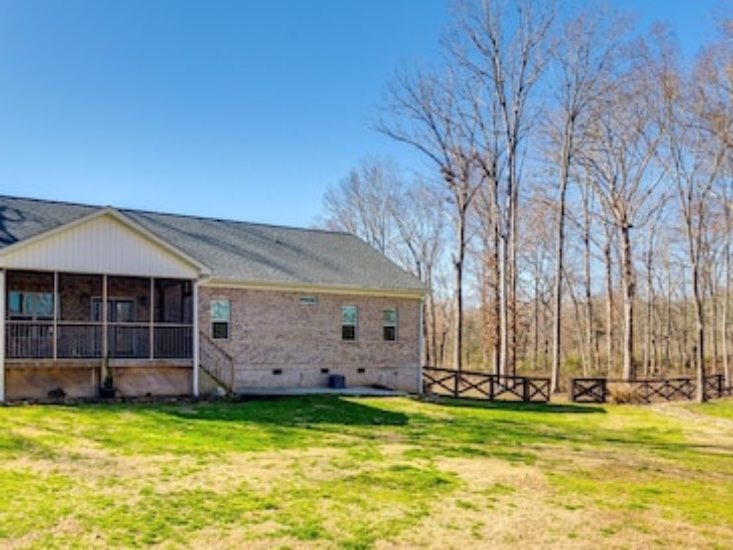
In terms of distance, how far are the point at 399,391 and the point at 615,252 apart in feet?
72.4

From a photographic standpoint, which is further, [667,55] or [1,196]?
[667,55]

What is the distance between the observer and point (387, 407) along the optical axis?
1667cm

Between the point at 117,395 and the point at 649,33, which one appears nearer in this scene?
the point at 117,395

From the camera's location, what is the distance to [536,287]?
42.0m

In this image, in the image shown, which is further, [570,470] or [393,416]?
[393,416]

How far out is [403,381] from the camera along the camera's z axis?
21503 mm

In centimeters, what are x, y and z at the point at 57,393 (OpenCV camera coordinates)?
(-770, 295, 1375)

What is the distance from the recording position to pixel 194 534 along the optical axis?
219 inches

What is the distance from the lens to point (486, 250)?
32611mm

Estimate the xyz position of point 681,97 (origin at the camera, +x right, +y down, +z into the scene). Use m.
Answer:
(12.04, -6.78, 26.08)

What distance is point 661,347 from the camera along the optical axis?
53606 millimetres

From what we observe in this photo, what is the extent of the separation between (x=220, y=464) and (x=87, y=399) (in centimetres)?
710

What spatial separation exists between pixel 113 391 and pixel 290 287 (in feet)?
21.9

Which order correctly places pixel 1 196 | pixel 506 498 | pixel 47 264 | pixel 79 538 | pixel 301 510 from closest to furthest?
1. pixel 79 538
2. pixel 301 510
3. pixel 506 498
4. pixel 47 264
5. pixel 1 196

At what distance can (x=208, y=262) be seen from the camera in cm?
1814

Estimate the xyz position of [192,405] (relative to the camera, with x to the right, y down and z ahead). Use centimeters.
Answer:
(-440, 330, 1431)

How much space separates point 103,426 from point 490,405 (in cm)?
1293

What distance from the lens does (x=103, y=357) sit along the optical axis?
14289 mm

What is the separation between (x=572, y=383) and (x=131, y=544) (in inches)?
797

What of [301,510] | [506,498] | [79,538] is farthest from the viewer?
[506,498]

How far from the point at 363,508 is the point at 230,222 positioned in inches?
695

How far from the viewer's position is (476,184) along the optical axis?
30.0 metres
